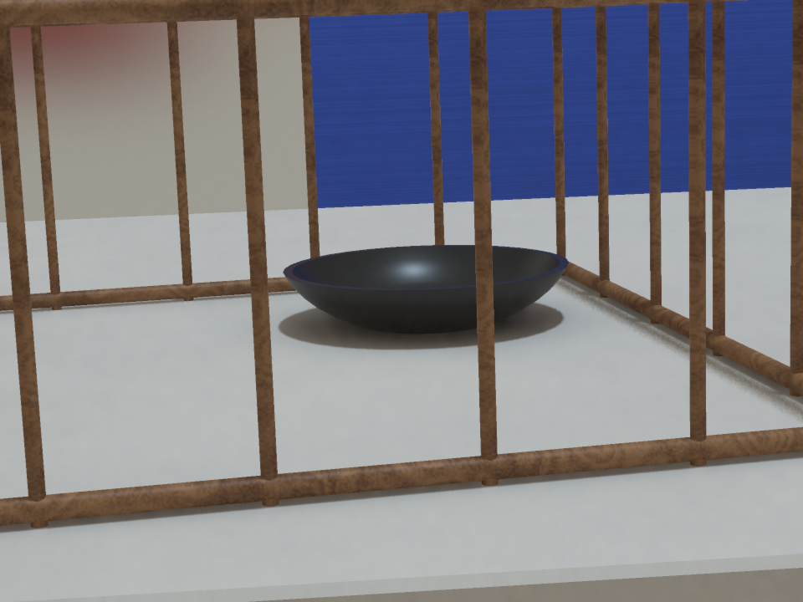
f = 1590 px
- I want to know how far the bowl at pixel (421,273) is from pixel (554,278). No need to be exact.
- 73 mm
- I want to know how far pixel (23,348) is from pixel (27,385). No need to be exact.
- 8 mm
- I want to know how far pixel (478,137) is from pixel (448,100). No need to be exact.
- 1116 mm
- I want to know how far pixel (403,426) is from pixel (322,516). No need to be exact.
- 73 mm
- Report the depth value at pixel (23,348). No need to be exact.
- 323 mm
- Quick one: depth of the bowl at pixel (421,273)? No need to be exact.
- 573 mm
